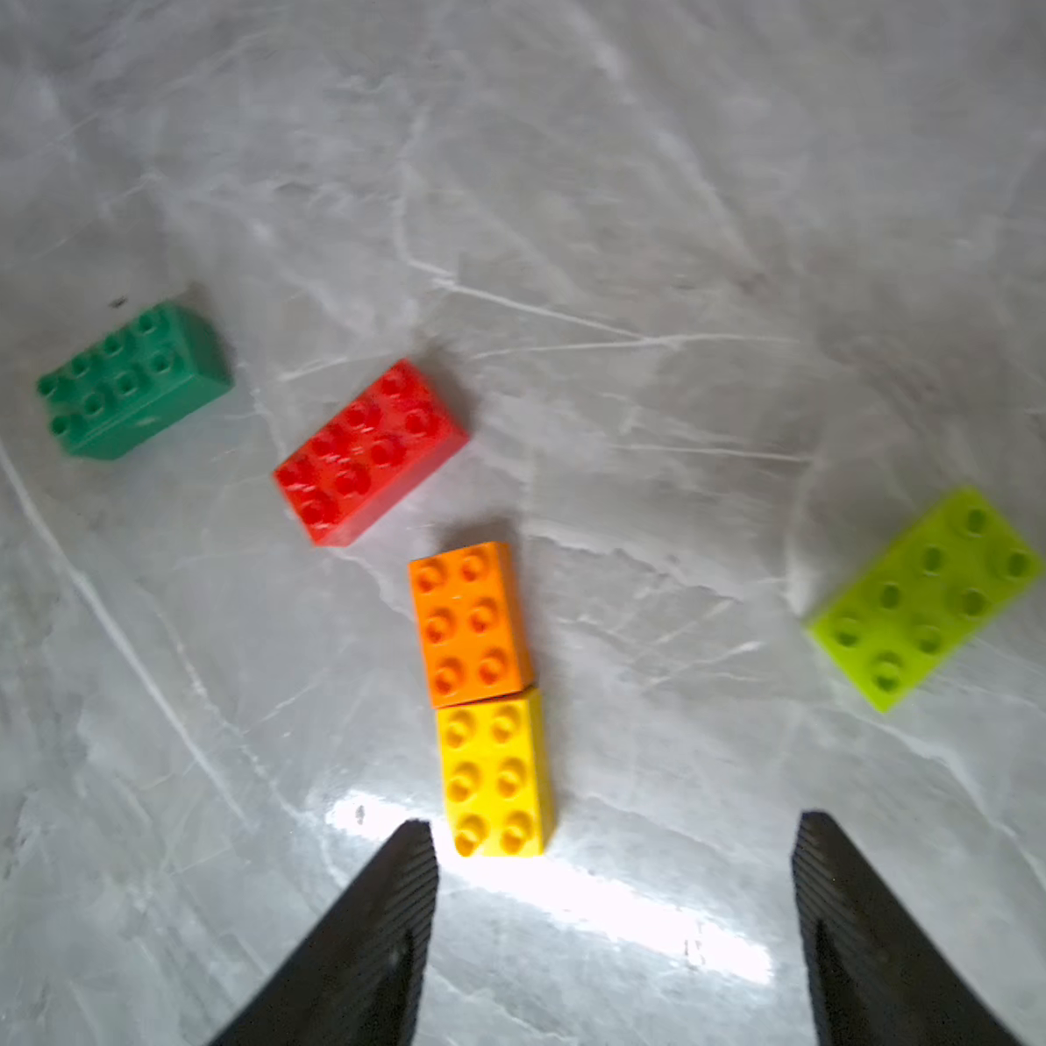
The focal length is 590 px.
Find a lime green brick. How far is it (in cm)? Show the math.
Location: (950, 572)
Edges: (842, 669), (1007, 524)
Apparent size = sqrt((1007 - 842)^2 + (669 - 524)^2) = 220 px
Real size: about 6.3 cm
Distance from the camera = focal length * real size / apparent size = 590 * 6.3 / 220 = 16.9 cm
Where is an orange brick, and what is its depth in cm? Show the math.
Location: (477, 657)
Edges: (419, 634), (519, 614)
Apparent size = sqrt((519 - 419)^2 + (634 - 614)^2) = 102 px
Real size: about 3.5 cm
Distance from the camera = focal length * real size / apparent size = 590 * 3.5 / 102 = 20.2 cm
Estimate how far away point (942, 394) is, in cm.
20.0
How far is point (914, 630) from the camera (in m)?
0.178
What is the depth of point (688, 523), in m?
0.210
